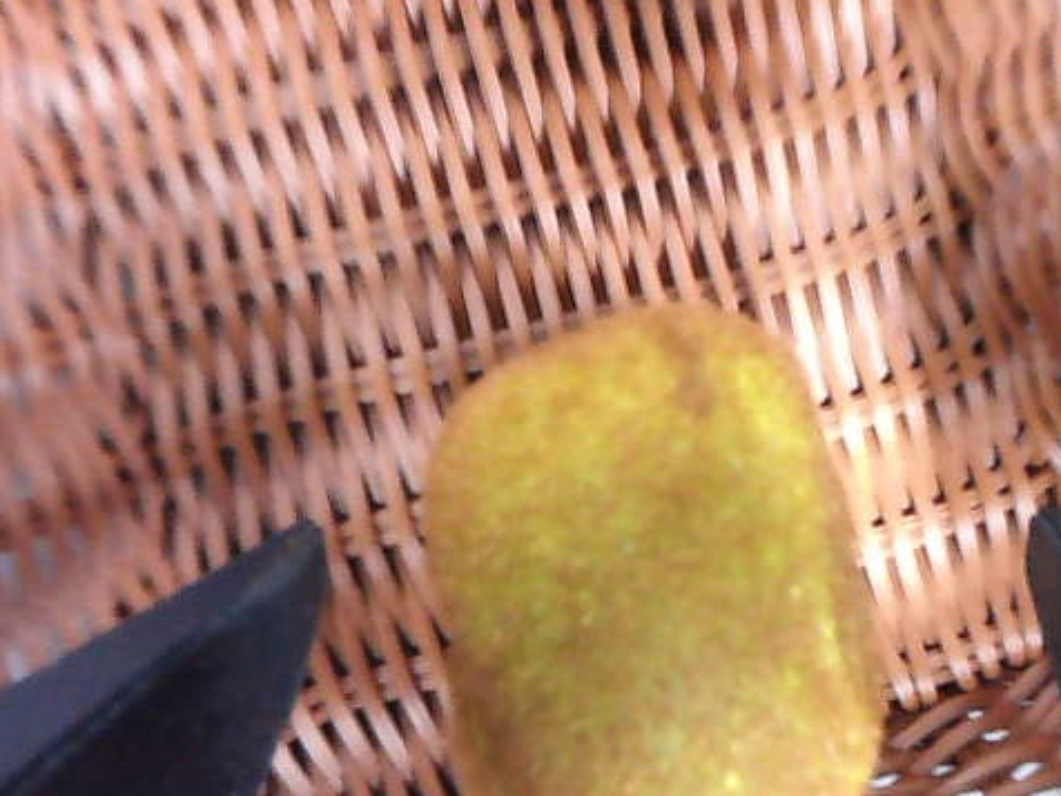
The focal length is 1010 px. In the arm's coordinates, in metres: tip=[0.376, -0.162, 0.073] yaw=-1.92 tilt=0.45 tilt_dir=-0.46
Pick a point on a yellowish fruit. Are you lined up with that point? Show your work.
Yellowish fruit: at (654, 578)
Where the gripper would land: (689, 543)
Error right in the image: about -0.005 m
Error up in the image: about -0.002 m
Image right, in the arm's axes = (cos(yaw), sin(yaw)) = (cos(-1.92), sin(-1.92)) = (-0.342, -0.940)
Image up, in the arm's axes = (-sin(yaw), cos(yaw)) = (0.940, -0.342)
Move = error right * image right + error up * image up = -0.005 * (-0.342, -0.940) + (-0.002) * (0.940, -0.342) = (0.000, 0.005) m
Target = tip + move = (0.376, -0.162) + (0.000, 0.005) = (0.376, -0.157) m
Length of the move = sqrt(0.000^2 + 0.005^2) = 0.005 m
Lined up (within 0.02 m)? 0.005 < 0.02, so yes
